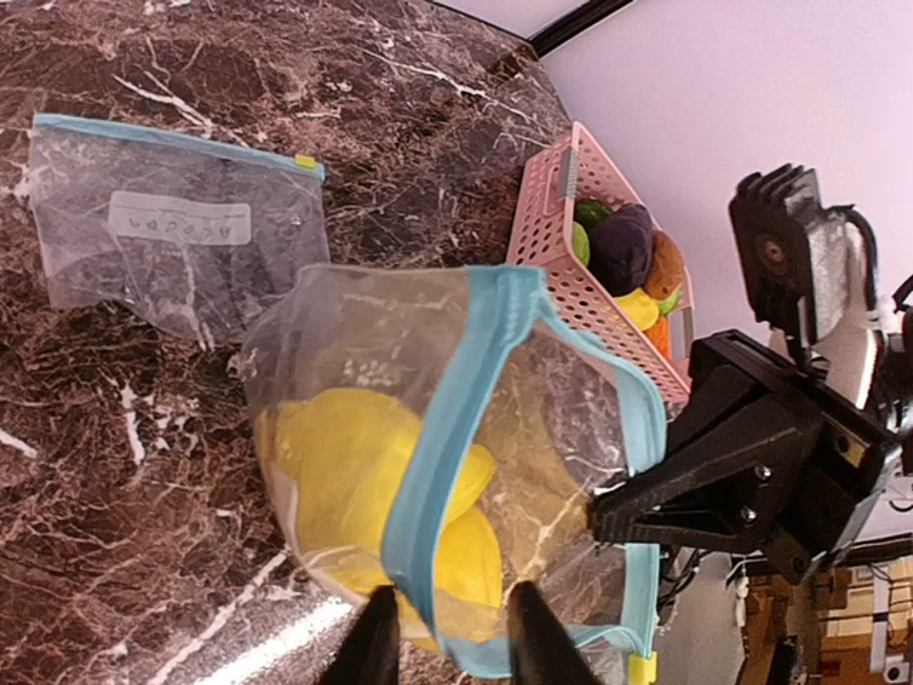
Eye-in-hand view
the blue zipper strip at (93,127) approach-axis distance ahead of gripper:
18.4 cm.
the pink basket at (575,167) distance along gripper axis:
40.6 cm.
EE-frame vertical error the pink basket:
Up: 6.5 cm.
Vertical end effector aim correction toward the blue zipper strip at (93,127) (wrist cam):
Up.
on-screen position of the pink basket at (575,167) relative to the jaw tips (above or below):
Above.
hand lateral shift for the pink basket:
Right: 12.1 cm.
